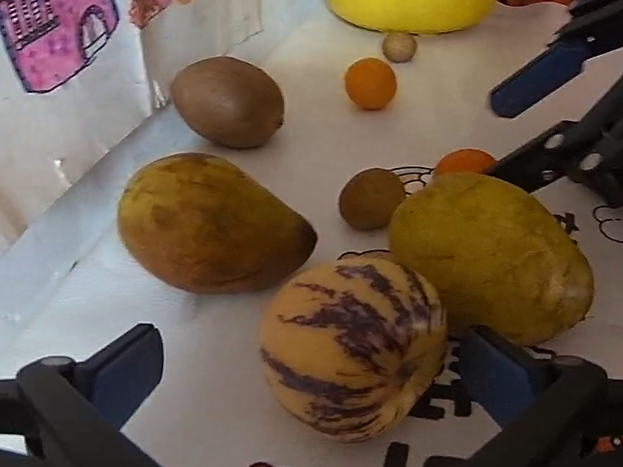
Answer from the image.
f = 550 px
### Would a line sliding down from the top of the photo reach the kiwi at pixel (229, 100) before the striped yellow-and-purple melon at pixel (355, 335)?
Yes

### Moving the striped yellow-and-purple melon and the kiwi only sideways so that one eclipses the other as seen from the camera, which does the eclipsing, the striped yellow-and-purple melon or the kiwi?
The striped yellow-and-purple melon

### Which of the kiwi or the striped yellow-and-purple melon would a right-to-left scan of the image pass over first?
The striped yellow-and-purple melon

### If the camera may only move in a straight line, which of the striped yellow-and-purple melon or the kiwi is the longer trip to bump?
The kiwi

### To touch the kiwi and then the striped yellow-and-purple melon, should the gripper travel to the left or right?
Right

